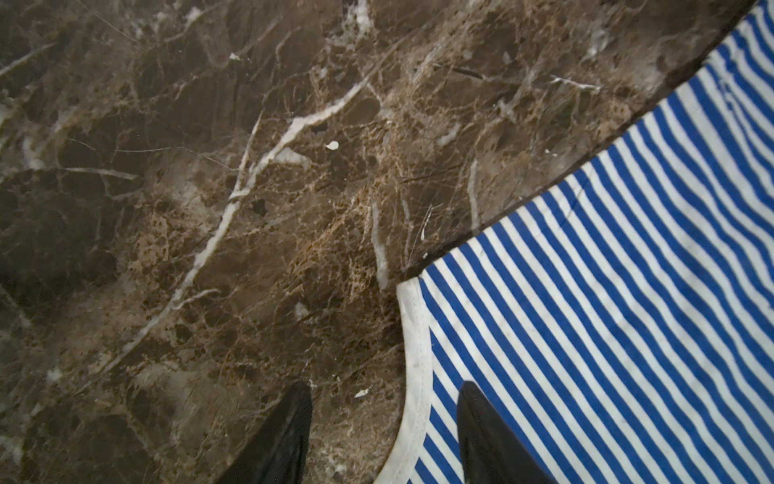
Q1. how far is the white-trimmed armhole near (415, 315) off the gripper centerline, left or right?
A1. 0.6 inches to the right.

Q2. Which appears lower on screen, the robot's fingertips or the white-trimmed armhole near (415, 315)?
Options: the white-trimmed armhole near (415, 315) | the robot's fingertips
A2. the robot's fingertips

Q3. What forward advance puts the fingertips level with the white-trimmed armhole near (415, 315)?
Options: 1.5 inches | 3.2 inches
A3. 1.5 inches

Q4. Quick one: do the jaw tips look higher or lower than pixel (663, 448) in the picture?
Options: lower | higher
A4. higher

